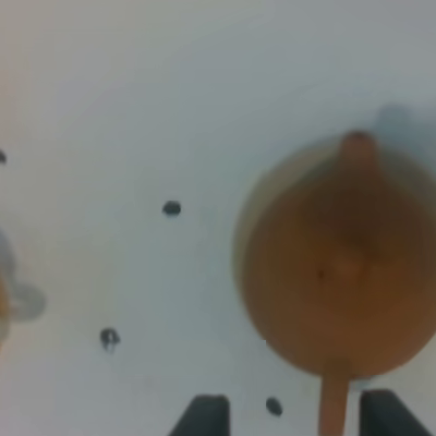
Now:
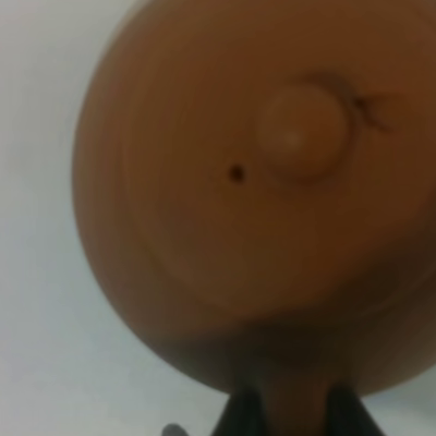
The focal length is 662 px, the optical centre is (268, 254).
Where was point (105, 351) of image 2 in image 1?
[236, 355]
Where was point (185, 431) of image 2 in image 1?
[279, 401]
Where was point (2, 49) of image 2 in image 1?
[189, 195]
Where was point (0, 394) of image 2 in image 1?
[180, 377]
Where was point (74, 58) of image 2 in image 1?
[226, 200]
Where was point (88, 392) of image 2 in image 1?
[227, 377]
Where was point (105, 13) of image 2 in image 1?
[243, 178]
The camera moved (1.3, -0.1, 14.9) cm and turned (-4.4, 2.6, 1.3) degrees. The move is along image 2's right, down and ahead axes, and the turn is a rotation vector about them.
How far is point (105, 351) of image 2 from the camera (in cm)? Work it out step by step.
In image 1: (236, 355)
Lens distortion: small
Corrected for the turn = (236, 355) rotated by (4.4, -2.6, -1.3) degrees = (208, 305)
Shift in x = 208 - 105 = 103 px
Pixels from centre = 208 - 268 = -60 px
Depth = (focal length · move right - pixels from centre · move ahead) / shift = (662 · 1.3 - (-60) · 14.9) / 103 = (860.6 - (-894)) / 103 = 1754.6 / 103 = 17.0 cm
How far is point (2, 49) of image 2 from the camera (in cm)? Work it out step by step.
In image 1: (189, 195)
Lens distortion: small
Corrected for the turn = (189, 195) rotated by (4.4, -2.6, -1.3) degrees = (155, 145)
Shift in x = 155 - 2 = 153 px
Pixels from centre = 155 - 268 = -113 px
Depth = (focal length · move right - pixels from centre · move ahead) / shift = (662 · 1.3 - (-113) · 14.9) / 153 = (860.6 - (-1683.7)) / 153 = 2544.3 / 153 = 16.6 cm
